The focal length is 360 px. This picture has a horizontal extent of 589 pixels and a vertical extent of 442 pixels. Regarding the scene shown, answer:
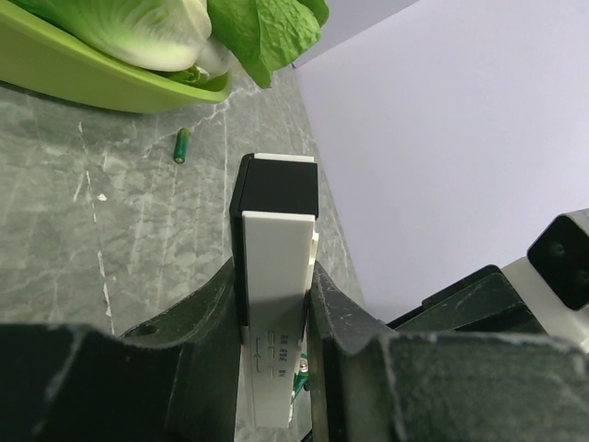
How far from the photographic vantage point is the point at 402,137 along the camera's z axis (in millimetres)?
789

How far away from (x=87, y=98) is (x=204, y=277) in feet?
0.577

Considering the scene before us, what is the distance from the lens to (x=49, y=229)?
0.223 m

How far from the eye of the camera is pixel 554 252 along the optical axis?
199 mm

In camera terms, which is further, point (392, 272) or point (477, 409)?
point (392, 272)

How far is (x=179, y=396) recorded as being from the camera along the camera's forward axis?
5.9 centimetres

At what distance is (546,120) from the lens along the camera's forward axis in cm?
67.2

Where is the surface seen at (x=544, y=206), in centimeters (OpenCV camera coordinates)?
(46.6, -3.1, 66.2)

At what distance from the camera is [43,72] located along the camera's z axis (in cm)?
21.1

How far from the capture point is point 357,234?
814 mm

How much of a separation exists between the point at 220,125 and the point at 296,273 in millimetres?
398

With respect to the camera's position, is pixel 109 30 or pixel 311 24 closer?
pixel 109 30

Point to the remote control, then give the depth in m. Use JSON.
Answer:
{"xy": [274, 275], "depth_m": 0.103}

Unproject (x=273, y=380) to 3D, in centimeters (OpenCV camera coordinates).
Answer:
(-0.8, 6.5, 14.8)

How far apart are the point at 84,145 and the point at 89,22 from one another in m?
0.110

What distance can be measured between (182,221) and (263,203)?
0.265m

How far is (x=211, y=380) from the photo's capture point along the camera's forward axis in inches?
3.19

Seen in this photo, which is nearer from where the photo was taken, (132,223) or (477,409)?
(477,409)
